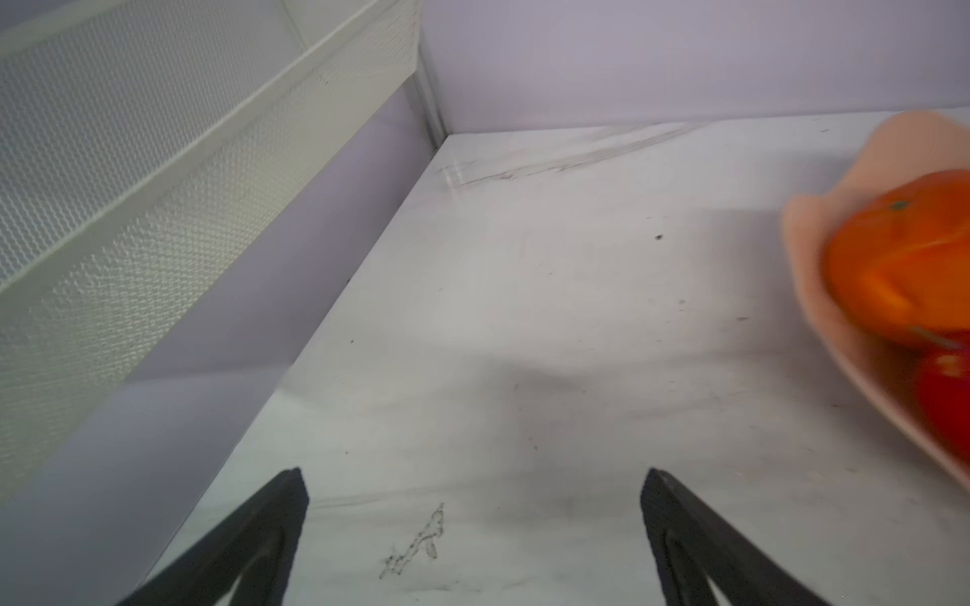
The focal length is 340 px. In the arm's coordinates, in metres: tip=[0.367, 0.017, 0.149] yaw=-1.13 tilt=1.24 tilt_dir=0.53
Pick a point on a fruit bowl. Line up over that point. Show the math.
Fruit bowl: at (864, 356)
Spot straight below the gripper: (529, 564)
Offset right in the image ≈ 0.168 m
Offset up in the image ≈ 0.061 m
Image right, in the arm's axes = (cos(yaw), sin(yaw)) = (cos(-1.13), sin(-1.13)) = (0.427, -0.904)
Image up, in the arm's axes = (-sin(yaw), cos(yaw)) = (0.904, 0.427)
Move = offset right × image right + offset up × image up = 0.168 × (0.427, -0.904) + 0.061 × (0.904, 0.427) = (0.127, -0.126) m
New position = tip + move = (0.367, 0.017) + (0.127, -0.126) = (0.494, -0.109) m
Length of the move = √(0.127² + (-0.126)²) = 0.179 m
Lined up before the move (within 0.02 m)? 0.179 ≥ 0.02, so no
